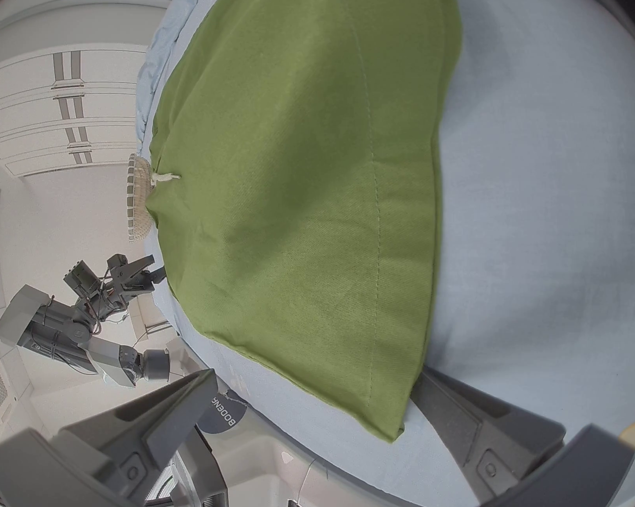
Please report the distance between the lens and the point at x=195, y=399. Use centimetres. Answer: 6.0 centimetres
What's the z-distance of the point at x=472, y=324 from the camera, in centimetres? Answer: 6.1 centimetres
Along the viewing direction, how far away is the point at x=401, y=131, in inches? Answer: 2.6 inches
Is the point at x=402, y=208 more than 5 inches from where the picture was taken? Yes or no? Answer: no
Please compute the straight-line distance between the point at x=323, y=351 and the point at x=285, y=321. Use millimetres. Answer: 32 millimetres
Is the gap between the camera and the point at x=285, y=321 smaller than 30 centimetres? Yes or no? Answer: yes
